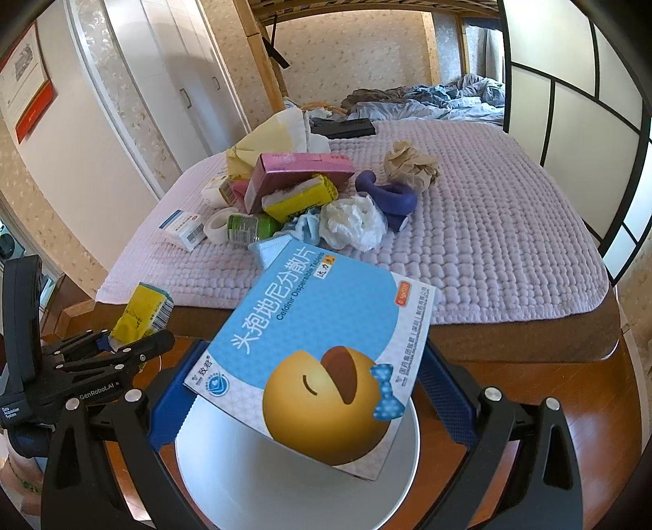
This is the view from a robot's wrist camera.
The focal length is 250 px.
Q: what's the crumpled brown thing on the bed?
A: Looks like crumpled brown paper
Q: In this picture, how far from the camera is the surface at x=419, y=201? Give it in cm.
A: 25.5 cm
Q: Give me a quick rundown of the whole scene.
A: A gripper is holding a box with a cartoon face over a round white container in a bedroom. Behind it, a bed with a quilted pale purple cover has a pile of small boxes, packets and crumpled paper or plastic on it. There's a wood floor, patterned wallpaper and white cabinet doors around the room.
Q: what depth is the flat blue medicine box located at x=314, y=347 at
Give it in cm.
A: 9.3 cm
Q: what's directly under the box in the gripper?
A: A round white container is under the box.
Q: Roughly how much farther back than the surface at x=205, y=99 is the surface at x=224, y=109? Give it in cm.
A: 39.7 cm
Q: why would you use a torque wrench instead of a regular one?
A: It lets you tighten a bolt to a set torque so you don't over- or under-tighten it.
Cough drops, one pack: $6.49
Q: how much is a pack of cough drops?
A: $6.49
